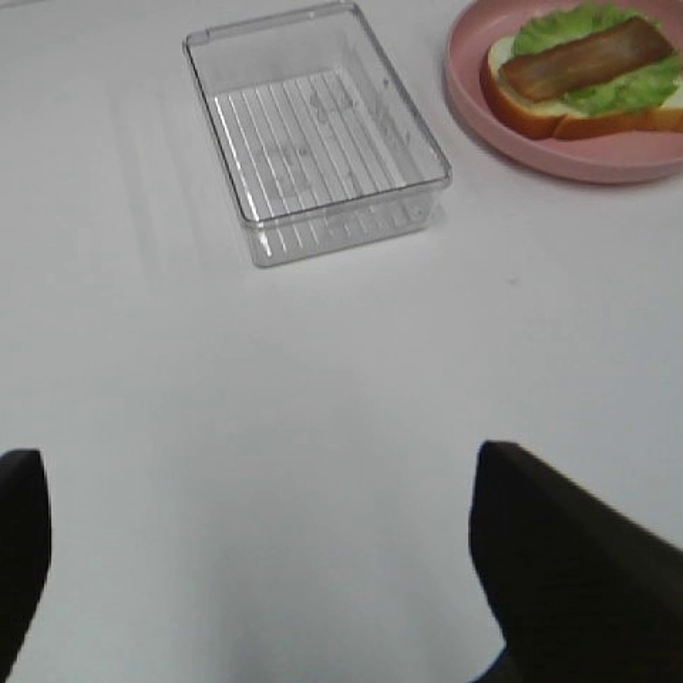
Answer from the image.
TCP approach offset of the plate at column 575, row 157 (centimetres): 36.4
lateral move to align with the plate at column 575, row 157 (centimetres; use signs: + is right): 21.3
